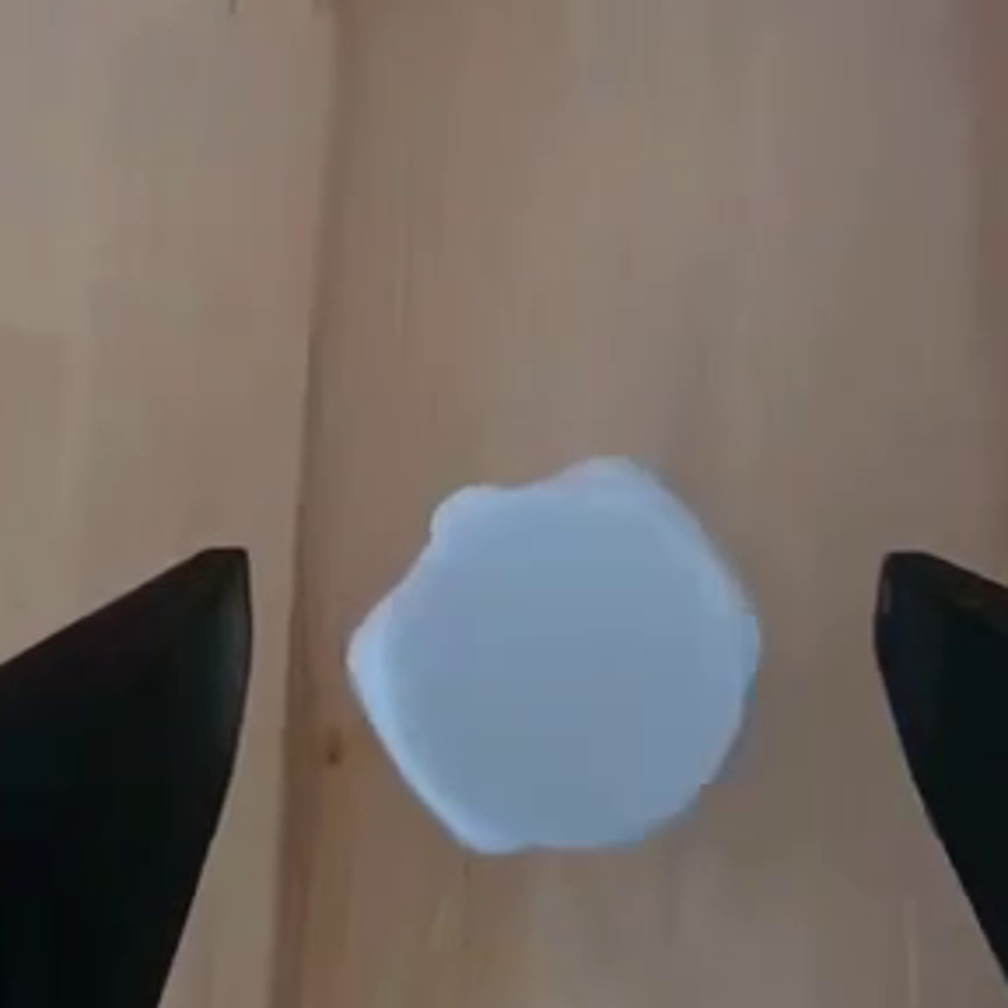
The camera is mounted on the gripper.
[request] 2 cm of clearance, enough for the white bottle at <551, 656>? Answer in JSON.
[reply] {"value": false}
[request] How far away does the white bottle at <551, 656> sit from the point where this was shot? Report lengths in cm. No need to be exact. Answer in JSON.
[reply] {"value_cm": 12}
